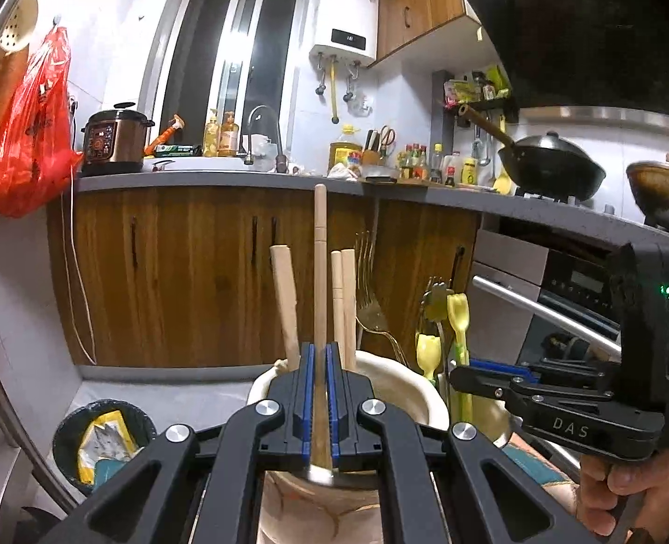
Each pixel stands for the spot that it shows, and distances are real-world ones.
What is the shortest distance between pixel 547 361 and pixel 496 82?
1270mm

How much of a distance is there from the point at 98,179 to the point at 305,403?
38.13 inches

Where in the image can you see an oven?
(568, 293)

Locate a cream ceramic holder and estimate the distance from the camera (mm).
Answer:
[410, 387], 129 mm

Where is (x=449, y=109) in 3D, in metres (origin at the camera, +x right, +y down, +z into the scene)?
(0.573, -0.799, 1.174)

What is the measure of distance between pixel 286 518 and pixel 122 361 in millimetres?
1101

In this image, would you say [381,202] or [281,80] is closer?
[381,202]

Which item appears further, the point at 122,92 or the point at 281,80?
the point at 281,80

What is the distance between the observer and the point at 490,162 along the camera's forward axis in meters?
1.099

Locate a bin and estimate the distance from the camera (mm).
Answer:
[102, 438], 400 mm

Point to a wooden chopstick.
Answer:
[320,265]

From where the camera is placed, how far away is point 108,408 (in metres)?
0.446

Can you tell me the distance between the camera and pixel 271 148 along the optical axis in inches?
53.20

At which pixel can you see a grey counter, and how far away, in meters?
(228,178), 0.805 meters

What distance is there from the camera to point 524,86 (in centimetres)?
76.6

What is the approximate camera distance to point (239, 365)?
1020mm

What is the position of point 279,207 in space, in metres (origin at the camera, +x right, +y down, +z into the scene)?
(-0.178, -0.212, 0.912)

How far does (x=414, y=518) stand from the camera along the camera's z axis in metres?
0.040

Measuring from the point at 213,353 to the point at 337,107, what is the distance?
1.365 m

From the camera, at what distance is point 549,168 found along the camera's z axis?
55.8 centimetres

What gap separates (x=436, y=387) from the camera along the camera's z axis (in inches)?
7.30

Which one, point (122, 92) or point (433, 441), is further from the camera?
point (122, 92)
